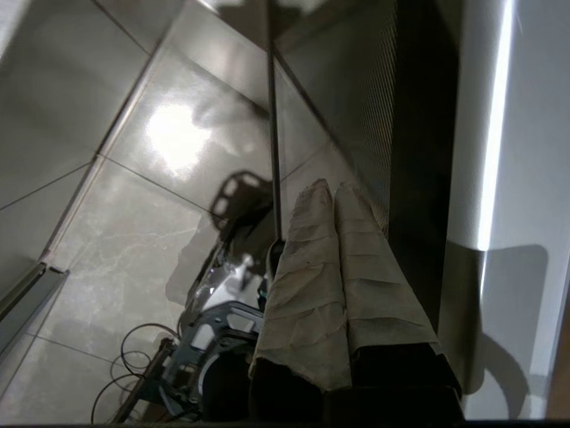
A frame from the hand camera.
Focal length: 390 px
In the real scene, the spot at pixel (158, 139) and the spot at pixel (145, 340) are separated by 69.3 centimeters, point to point.
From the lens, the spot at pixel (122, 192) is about 118.4 centimeters away.
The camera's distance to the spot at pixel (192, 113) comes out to 115.0 centimeters.
